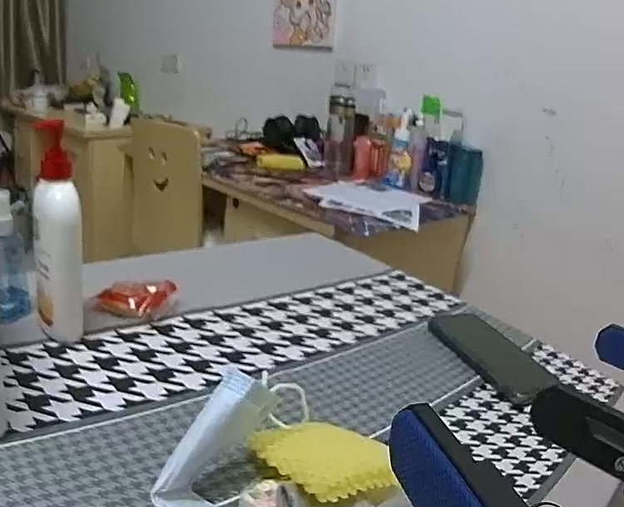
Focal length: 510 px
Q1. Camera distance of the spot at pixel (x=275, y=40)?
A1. Close to 5.8 ft.

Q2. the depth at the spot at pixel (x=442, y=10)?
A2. Estimated at 4.2 ft.

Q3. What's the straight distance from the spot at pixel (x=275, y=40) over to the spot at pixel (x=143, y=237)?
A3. 2.9 ft

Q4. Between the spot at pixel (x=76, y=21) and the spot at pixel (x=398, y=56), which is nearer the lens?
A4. The spot at pixel (x=398, y=56) sits closer.

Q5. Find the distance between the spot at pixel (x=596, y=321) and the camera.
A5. Its depth is about 3.7 ft.

